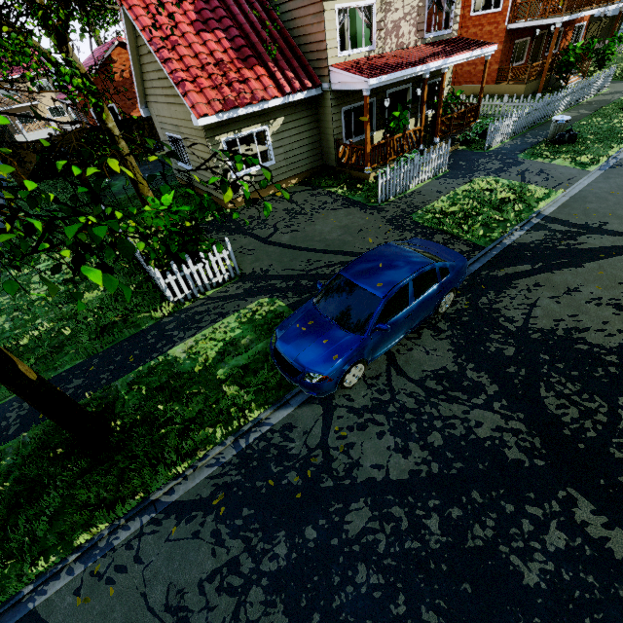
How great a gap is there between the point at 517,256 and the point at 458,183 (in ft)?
16.4

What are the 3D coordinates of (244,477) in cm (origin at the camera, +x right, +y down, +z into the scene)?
(-103, 256, 481)

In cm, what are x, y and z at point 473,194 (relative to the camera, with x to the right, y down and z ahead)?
(570, -413, 1096)

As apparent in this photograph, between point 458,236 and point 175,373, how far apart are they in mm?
8387

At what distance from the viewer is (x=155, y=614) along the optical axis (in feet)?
12.3

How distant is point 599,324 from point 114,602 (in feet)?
29.6

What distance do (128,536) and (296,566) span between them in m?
2.47

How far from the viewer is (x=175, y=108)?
1173cm

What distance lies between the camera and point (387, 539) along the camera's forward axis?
3.98 m

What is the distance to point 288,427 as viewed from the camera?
17.5 feet

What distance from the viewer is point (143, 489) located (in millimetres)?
4887

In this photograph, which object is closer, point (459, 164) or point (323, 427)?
point (323, 427)

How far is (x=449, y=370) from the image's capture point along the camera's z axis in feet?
18.9

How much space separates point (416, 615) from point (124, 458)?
4706mm

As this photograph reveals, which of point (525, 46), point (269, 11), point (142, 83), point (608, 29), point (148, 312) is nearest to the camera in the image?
point (148, 312)

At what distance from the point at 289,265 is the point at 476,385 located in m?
5.67

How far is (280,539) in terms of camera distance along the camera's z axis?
4137mm

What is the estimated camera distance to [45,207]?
16328mm

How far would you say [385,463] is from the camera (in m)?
4.68

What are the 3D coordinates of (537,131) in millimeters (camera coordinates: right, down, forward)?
(10955, -8693, 15078)

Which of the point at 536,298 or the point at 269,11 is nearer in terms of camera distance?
the point at 536,298

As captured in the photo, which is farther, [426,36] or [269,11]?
[426,36]

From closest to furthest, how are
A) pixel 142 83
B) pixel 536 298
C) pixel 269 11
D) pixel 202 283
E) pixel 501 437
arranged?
pixel 501 437 < pixel 536 298 < pixel 202 283 < pixel 269 11 < pixel 142 83
